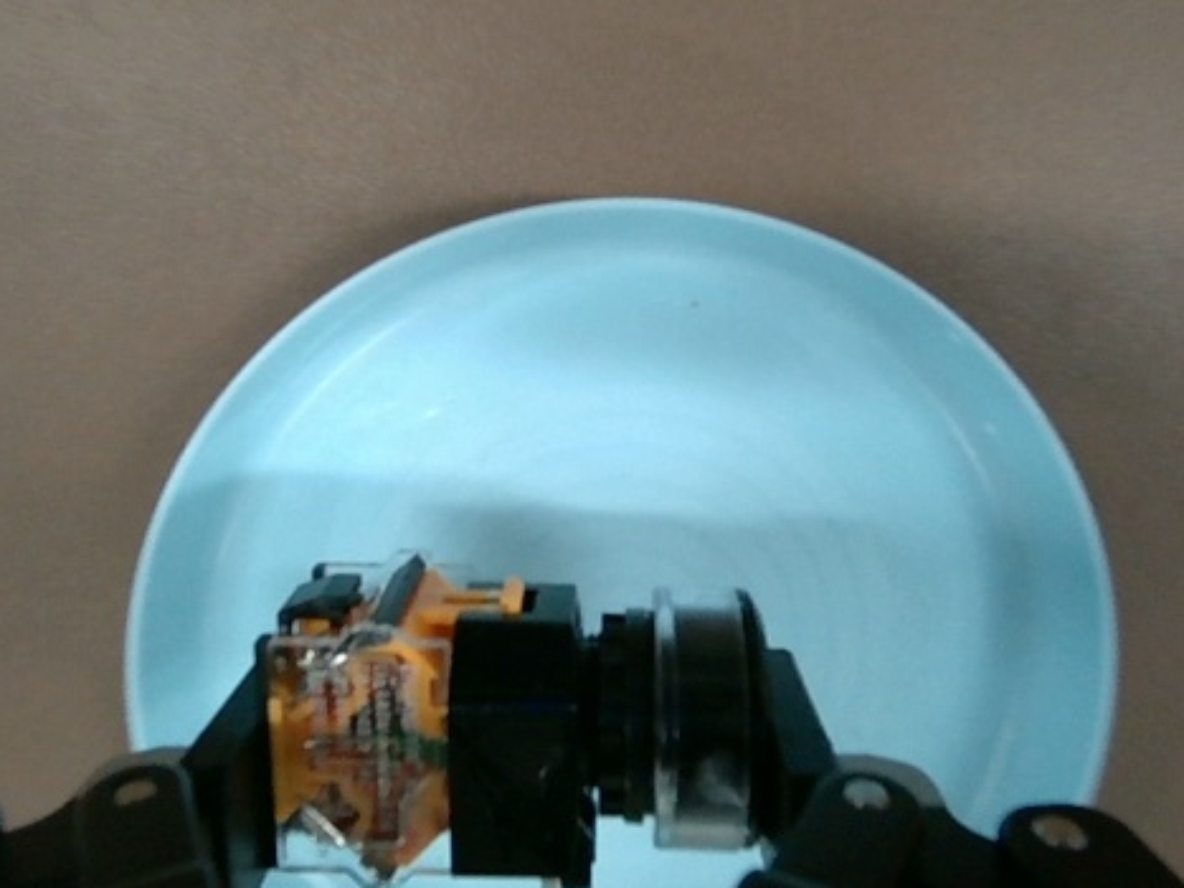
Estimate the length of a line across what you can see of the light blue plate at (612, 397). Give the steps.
Real span ≈ 17.1 cm
Opposite edges: (186, 452), (1102, 543)
Span in the image = √((1102 − 186)² + (543 − 452)²) = 921 px
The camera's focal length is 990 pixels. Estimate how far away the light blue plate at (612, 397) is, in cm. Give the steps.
Distance from the camera = focal length × real span ÷ span in the image = 990 × 17.1 ÷ 921 = 18.4 cm
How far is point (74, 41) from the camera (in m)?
0.184
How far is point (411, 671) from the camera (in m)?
0.126
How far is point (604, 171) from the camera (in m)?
0.191
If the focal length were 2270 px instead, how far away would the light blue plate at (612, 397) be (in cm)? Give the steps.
Distance from the camera = focal length × real span ÷ span in the image = 2270 × 17.1 ÷ 921 = 42.1 cm
